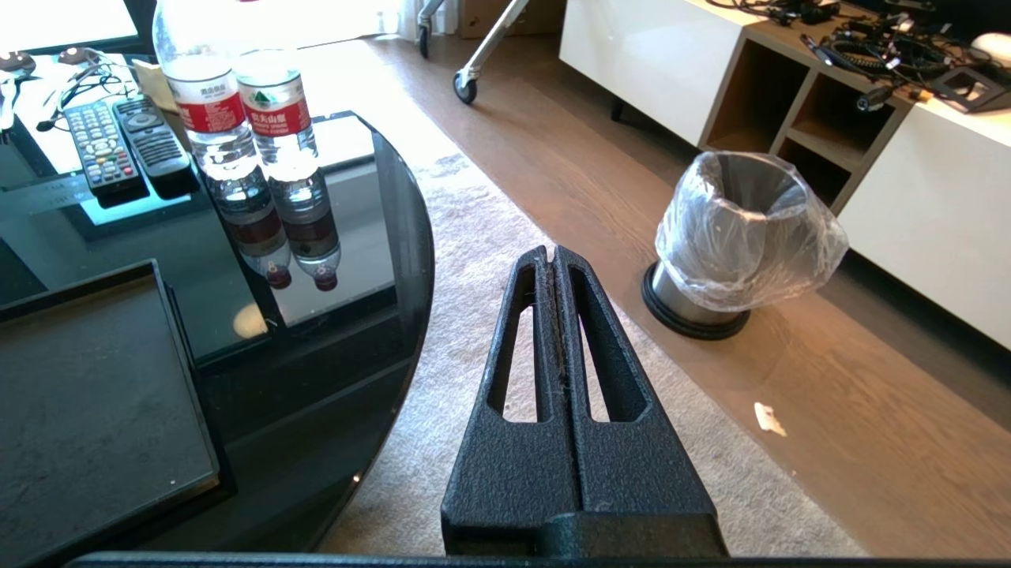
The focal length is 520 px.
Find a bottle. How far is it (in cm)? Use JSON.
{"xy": [268, 73], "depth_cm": 50.0}
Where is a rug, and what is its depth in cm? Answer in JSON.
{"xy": [774, 523], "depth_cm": 80.4}
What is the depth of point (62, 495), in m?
0.33
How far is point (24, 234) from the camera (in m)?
0.51
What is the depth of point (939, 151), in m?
0.89
